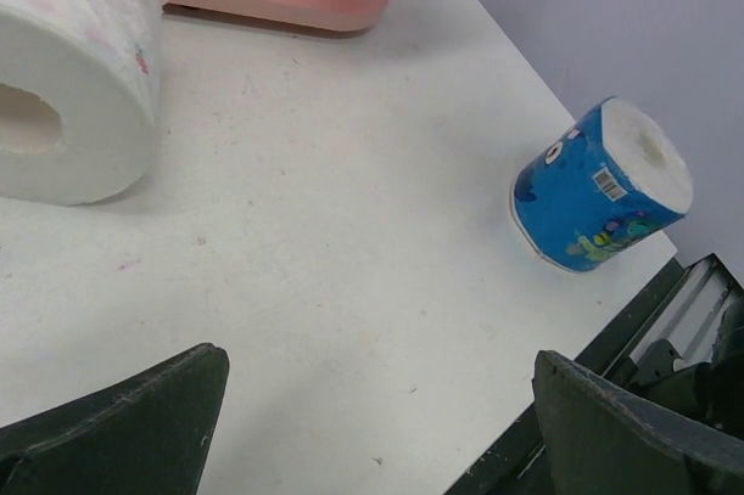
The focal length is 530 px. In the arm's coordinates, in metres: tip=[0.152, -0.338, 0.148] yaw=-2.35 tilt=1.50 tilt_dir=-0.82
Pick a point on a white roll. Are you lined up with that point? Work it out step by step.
White roll: at (20, 78)
Spot straight below the gripper: (237, 473)
Error right in the picture ~ -0.127 m
Error up in the picture ~ 0.108 m
Picture right, in the arm's axes = (cos(yaw), sin(yaw)) = (cos(-2.35), sin(-2.35)) = (-0.703, -0.711)
Picture up, in the arm's axes = (-sin(yaw), cos(yaw)) = (0.711, -0.703)
Move = error right * picture right + error up * picture up = -0.127 * (-0.703, -0.711) + 0.108 * (0.711, -0.703) = (0.166, 0.014) m
New position = tip + move = (0.152, -0.338) + (0.166, 0.014) = (0.318, -0.324) m
Distance to move = sqrt(0.166**2 + 0.014**2) = 0.167 m
Lined up (within 0.02 m)? 0.167 >= 0.02, so no
